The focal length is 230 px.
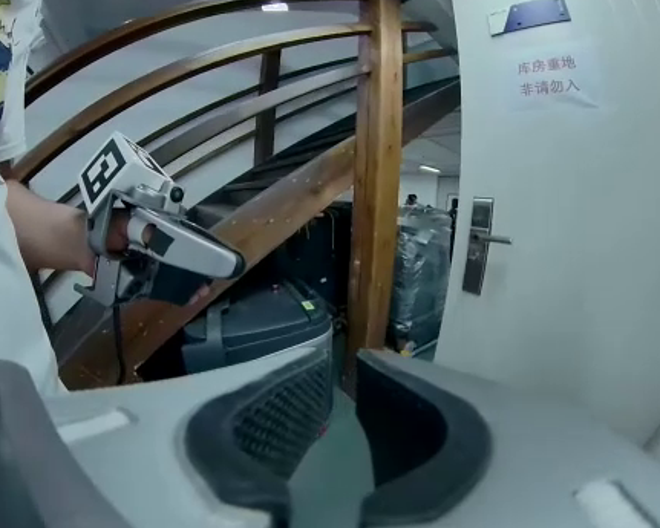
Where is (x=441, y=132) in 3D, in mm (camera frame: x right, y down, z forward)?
(1778, -2058, 3067)

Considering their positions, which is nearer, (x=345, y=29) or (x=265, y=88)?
(x=345, y=29)

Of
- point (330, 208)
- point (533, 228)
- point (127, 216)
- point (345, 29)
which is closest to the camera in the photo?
point (127, 216)

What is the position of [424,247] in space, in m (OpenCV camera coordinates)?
(0.594, -0.098, 1.378)

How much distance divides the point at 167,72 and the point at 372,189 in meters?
0.79

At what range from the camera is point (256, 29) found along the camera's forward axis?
1404 millimetres

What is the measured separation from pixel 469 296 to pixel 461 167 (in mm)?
450

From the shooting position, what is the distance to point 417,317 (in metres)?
1.50

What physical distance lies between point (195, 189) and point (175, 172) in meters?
0.20

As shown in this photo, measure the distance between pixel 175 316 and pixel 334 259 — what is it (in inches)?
39.72

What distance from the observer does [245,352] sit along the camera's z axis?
27.23 inches

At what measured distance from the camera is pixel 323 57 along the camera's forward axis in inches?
74.86

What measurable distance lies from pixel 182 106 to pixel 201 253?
2.02 metres

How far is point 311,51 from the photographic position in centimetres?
180.3

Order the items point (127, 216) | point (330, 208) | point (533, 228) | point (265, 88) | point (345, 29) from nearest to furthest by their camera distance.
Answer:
1. point (127, 216)
2. point (533, 228)
3. point (345, 29)
4. point (330, 208)
5. point (265, 88)

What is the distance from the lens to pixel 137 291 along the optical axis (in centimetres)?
19.6

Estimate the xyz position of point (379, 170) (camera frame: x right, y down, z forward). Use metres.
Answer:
(0.195, -0.370, 0.858)

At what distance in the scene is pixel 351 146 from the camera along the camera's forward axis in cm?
91.5

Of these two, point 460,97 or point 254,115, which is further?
point 460,97

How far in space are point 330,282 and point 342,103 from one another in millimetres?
2023

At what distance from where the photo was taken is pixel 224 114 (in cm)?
51.2

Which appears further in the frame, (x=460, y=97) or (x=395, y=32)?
(x=460, y=97)

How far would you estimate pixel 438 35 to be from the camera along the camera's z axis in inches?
41.11
